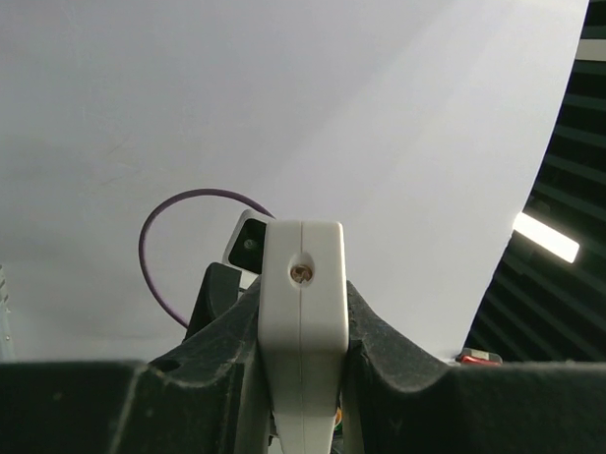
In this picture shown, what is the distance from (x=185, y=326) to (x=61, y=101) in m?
0.428

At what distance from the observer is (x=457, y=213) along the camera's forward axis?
2.667 ft

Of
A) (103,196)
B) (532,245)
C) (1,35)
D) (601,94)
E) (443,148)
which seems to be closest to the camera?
(1,35)

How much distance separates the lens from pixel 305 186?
0.733 metres

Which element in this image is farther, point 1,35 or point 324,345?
point 1,35

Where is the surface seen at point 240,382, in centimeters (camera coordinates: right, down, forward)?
(-1.0, 2.6, 7.1)

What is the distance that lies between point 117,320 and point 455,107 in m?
0.707

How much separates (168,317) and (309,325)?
0.758 m

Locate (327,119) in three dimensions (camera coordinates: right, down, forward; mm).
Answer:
(39, -174, 692)

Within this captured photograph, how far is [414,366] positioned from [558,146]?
8.475ft

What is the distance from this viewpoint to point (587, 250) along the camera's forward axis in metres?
2.055

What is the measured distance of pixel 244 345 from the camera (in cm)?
8.7

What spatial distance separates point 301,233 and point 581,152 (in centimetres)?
247.5

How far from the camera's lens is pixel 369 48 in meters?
0.660

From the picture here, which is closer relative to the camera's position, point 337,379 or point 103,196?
point 337,379

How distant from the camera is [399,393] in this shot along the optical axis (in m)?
0.048

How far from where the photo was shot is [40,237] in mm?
686

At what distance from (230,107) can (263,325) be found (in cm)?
61.4

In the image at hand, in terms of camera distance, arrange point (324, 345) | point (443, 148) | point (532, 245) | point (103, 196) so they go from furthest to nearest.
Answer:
point (532, 245)
point (443, 148)
point (103, 196)
point (324, 345)

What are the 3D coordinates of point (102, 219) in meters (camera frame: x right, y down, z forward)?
(-0.324, -0.012, 0.694)

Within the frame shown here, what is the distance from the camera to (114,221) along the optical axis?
2.289 feet

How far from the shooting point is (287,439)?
0.128m

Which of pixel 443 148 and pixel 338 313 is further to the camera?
pixel 443 148
